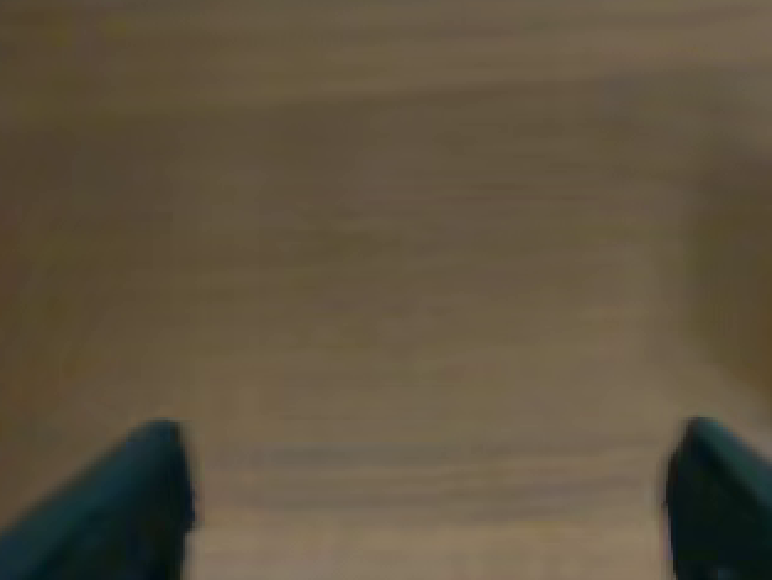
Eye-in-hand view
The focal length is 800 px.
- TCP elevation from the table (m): 0.390
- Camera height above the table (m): 0.491
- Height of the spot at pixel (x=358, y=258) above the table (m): 0.000
